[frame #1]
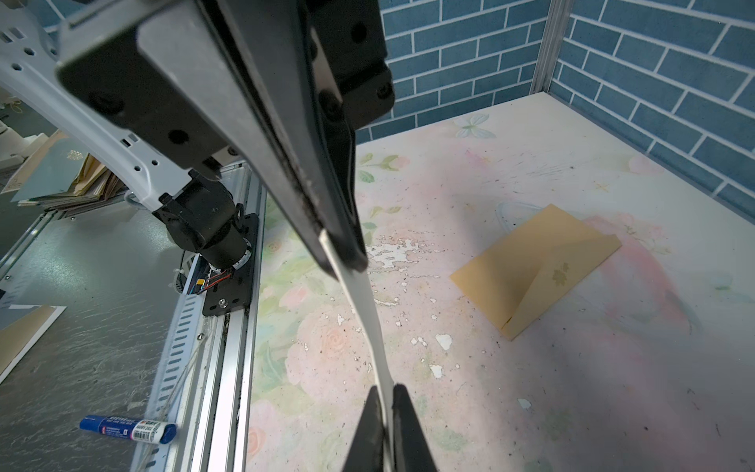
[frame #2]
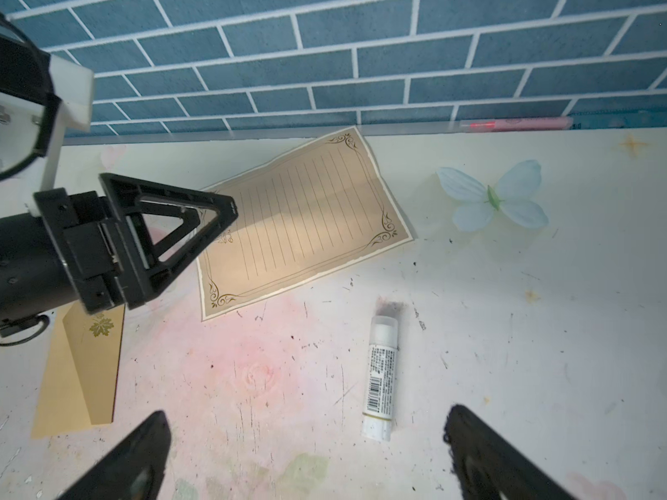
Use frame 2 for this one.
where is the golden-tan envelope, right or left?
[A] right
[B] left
[B] left

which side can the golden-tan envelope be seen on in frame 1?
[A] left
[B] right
[B] right

